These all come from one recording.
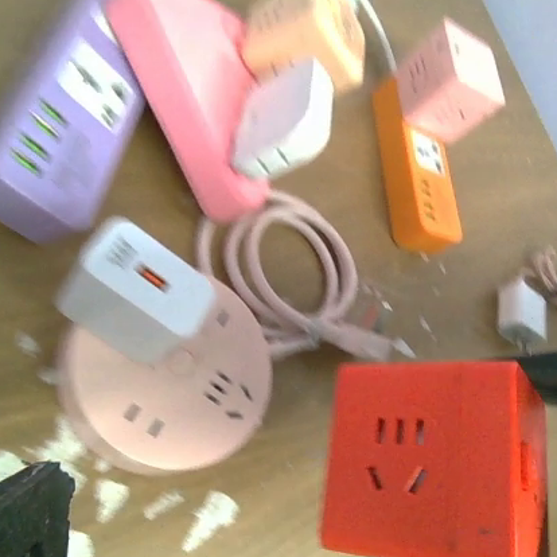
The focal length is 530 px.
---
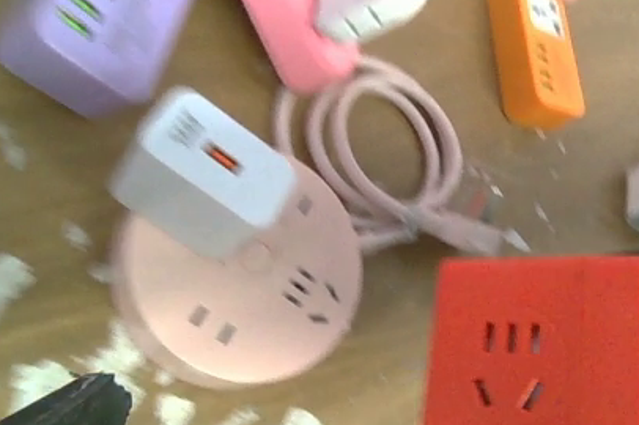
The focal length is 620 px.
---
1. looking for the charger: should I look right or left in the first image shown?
Left
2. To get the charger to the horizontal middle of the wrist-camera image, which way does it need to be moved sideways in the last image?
Right
